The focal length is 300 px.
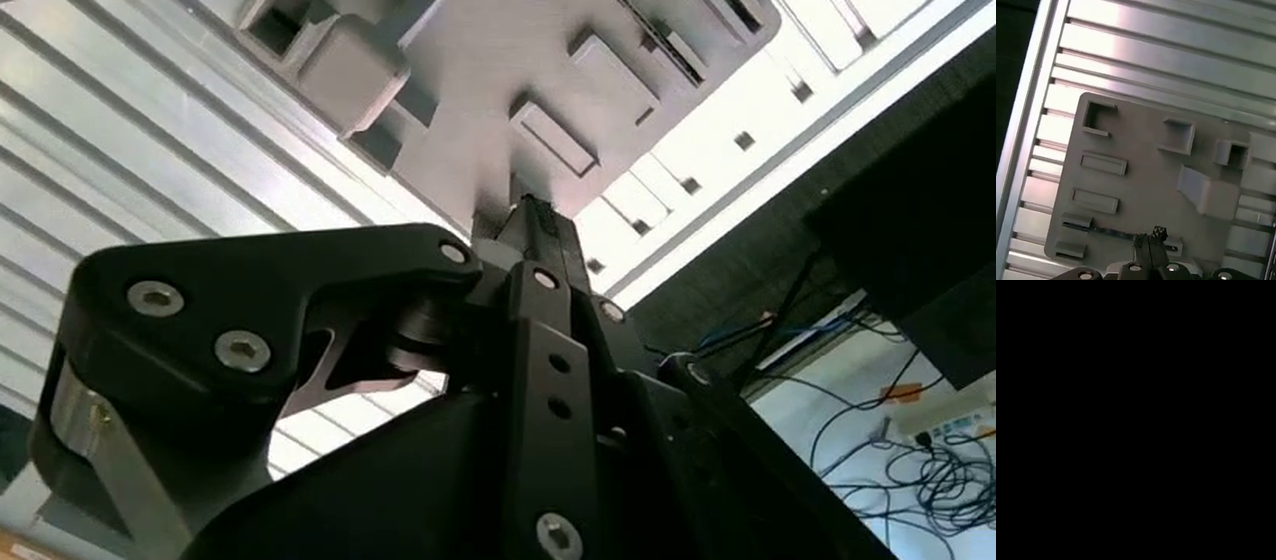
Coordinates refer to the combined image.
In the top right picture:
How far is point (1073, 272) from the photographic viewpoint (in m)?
0.112

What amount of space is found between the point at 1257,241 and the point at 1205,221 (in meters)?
0.072

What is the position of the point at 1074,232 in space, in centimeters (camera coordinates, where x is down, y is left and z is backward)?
(11.2, 7.5, -36.6)

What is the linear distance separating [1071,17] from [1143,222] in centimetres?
27.2

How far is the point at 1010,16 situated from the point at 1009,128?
961mm

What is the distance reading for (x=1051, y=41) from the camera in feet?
1.220

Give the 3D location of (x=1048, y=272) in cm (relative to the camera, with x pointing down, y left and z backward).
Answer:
(16.4, 10.9, -37.4)

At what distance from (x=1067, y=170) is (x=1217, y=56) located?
236 mm

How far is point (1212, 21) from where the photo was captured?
379mm

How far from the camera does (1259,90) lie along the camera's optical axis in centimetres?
38.1

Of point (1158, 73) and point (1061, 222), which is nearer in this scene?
point (1061, 222)

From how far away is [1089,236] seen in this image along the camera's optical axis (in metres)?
0.367

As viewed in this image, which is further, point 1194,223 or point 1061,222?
point 1194,223

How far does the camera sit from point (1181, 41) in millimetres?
377

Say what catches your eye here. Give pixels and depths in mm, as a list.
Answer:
- holder tray [1137,134]: 369 mm

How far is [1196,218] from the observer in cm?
37.4

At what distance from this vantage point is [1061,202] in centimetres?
36.5
